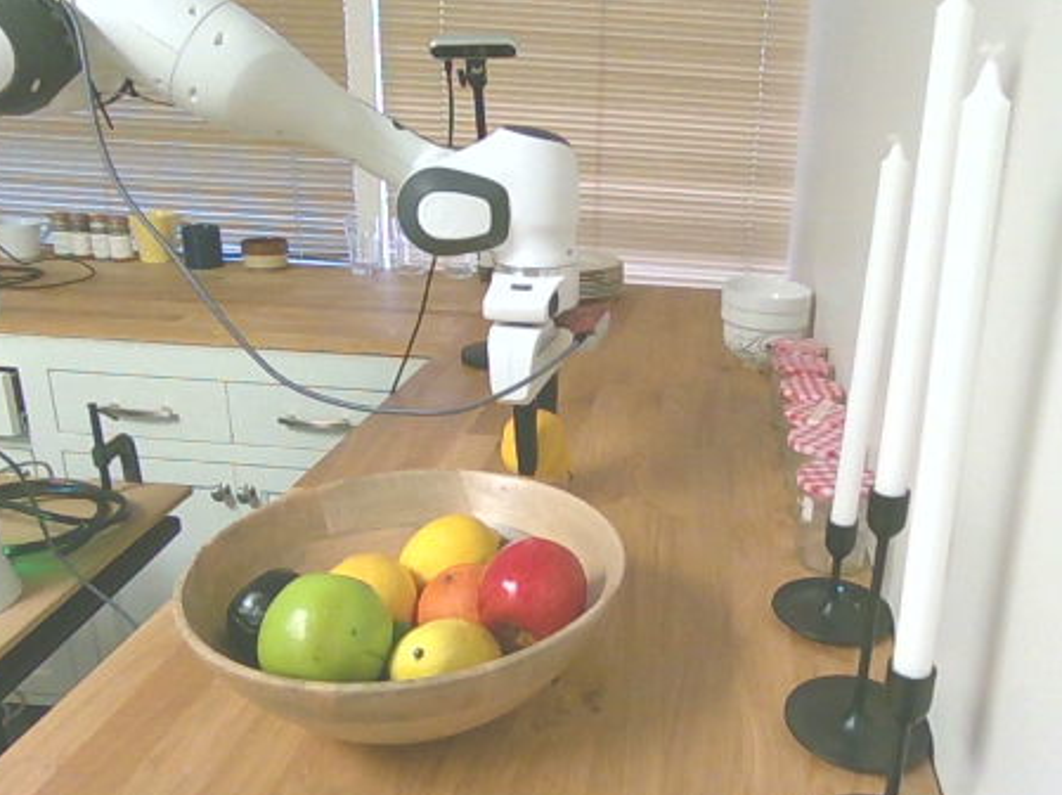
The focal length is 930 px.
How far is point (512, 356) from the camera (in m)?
0.88
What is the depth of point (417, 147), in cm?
97.8
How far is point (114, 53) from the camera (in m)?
0.82
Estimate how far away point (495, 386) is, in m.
0.89
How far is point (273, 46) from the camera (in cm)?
84.5
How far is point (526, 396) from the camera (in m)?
0.89
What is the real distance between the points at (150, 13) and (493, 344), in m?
0.41
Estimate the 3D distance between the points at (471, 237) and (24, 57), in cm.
38.9
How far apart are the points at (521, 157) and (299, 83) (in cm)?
22.1
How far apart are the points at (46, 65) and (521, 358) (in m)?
0.47
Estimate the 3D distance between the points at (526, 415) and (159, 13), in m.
0.48
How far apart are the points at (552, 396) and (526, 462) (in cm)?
8.6
